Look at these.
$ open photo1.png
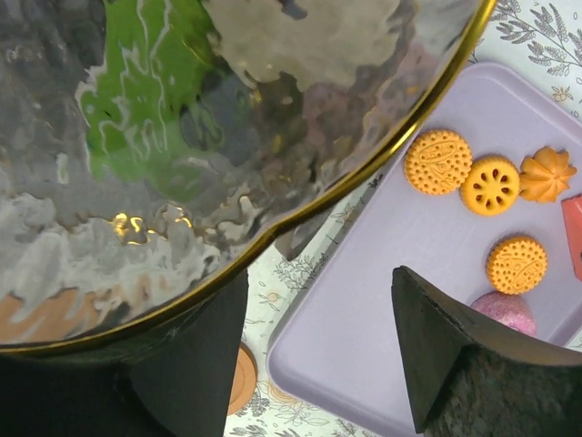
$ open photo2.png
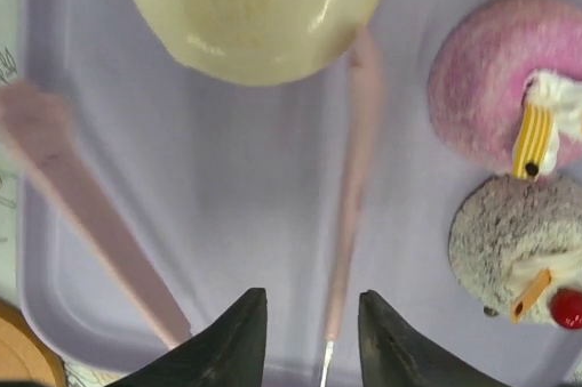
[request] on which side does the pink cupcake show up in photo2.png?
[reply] right
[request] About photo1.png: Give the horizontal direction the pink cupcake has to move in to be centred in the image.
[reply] left
